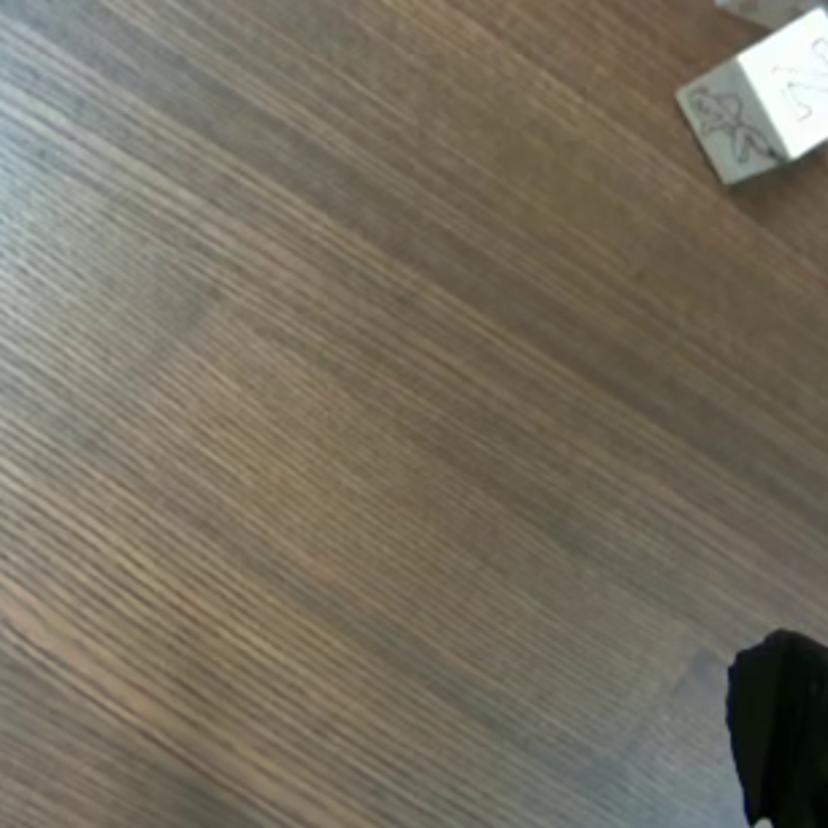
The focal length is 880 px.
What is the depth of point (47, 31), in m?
0.223
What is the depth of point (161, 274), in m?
0.224
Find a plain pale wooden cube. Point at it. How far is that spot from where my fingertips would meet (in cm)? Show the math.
Where the fingertips would meet: at (322, 681), depth: about 9.5 cm
Plain pale wooden cube: at (775, 98), depth: about 22.5 cm
Ahead = object depth - fingertip depth = 22.5 - 9.5 = 13.0 cm
Right of the fingertips: about 11.5 cm
Down from the fingertips: about -10.4 cm
Distance = sqrt(ahead^2 + right^2 + down^2) = sqrt(13.0^2 + 11.5^2 + (-10.4)^2) = 20.2 cm
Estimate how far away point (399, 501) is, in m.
0.233
